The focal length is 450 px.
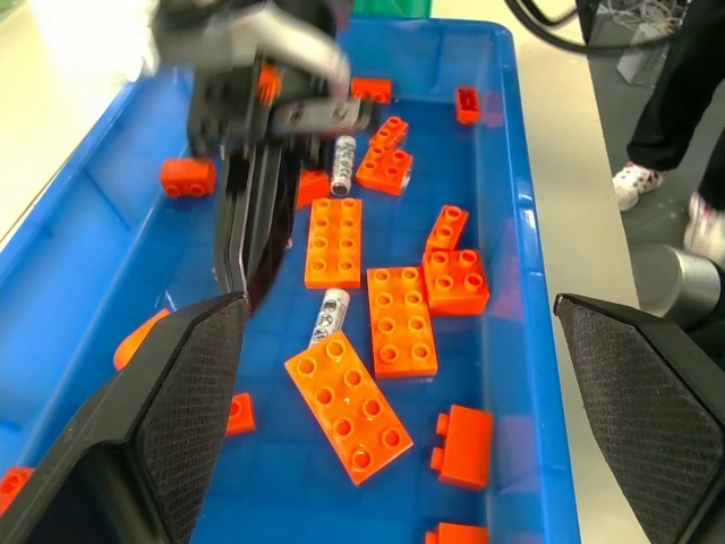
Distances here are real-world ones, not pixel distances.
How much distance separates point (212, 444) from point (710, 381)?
7.9cm

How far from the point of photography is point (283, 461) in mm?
199

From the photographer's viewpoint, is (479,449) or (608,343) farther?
(479,449)

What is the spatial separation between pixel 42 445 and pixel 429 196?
9.58 inches

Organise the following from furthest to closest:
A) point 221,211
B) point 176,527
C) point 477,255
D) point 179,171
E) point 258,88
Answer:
point 179,171 > point 477,255 > point 221,211 > point 258,88 > point 176,527

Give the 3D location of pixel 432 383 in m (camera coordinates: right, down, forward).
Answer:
(0.034, 0.053, 0.217)

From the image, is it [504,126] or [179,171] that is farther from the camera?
[179,171]

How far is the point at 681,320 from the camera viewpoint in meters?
0.369

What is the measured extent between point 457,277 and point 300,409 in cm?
10.2

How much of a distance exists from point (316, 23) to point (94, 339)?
0.189 m

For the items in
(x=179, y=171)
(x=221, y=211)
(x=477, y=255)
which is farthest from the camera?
(x=179, y=171)

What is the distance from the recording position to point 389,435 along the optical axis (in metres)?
0.191

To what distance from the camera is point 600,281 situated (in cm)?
24.3

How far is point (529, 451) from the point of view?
5.81 inches

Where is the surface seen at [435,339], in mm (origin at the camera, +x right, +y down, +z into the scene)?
(37, 34, 230)

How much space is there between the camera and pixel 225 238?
18.7cm

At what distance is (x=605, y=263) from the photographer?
25.0 cm

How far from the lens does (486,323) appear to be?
0.226 meters

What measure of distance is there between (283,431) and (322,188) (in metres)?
0.145

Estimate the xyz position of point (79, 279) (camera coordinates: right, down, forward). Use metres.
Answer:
(-0.144, 0.002, 0.224)

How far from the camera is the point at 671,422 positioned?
0.065 meters

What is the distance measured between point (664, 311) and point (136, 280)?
39.8cm
